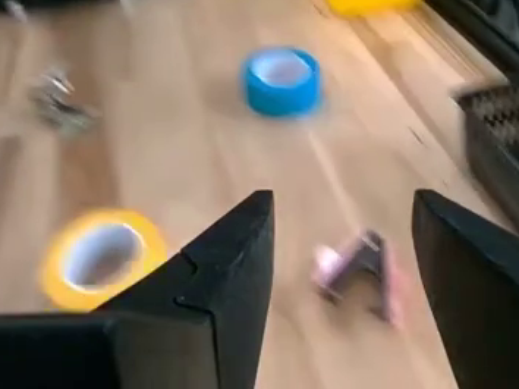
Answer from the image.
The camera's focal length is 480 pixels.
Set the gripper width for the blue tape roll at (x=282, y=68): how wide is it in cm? 5.8
